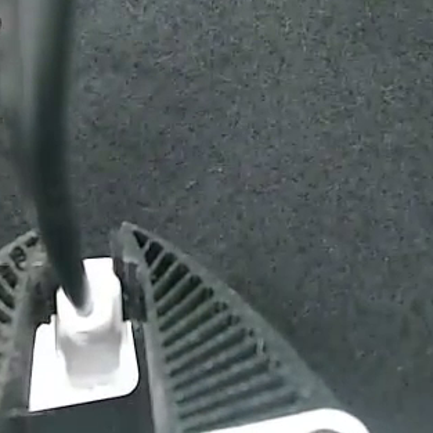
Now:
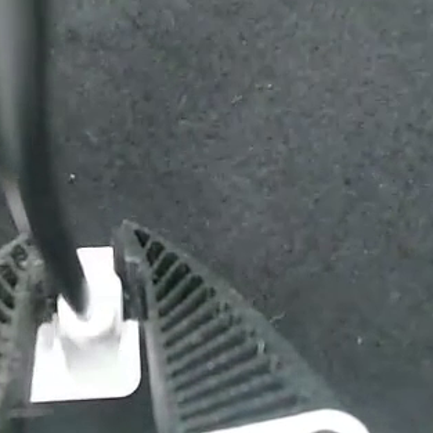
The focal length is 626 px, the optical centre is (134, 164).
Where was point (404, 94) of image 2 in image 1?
[342, 166]
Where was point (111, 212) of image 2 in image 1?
hidden
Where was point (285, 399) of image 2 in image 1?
on the gripper
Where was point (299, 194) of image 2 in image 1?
[257, 264]
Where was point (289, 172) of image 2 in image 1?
[246, 245]
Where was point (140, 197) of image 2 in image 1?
hidden
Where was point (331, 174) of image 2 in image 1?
[285, 244]
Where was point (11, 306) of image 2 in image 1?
on the gripper
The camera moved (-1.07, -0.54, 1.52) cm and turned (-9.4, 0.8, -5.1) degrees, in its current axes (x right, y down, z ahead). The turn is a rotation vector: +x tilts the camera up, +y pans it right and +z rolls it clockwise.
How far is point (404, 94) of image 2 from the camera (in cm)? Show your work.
Match in image 1: (342, 166)
Lens distortion: small
Without the rotation = (342, 166) rotated by (9.4, -0.8, 5.1) degrees = (338, 81)
Disparity in x = 338 - 404 = -66 px
Pixels from centre = 338 - 134 = 204 px
Depth = (focal length * move right - pixels from centre * move ahead) / disparity = (626 * (-1.07) - 204 * 1.52) / (-66) = (-669.82 - 310.08) / (-66) = -979.9 / (-66) = 14.8 cm
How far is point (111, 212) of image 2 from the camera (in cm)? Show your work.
Match in image 1: hidden, so can't triangulate
Depth by eye ~ 14.5 cm
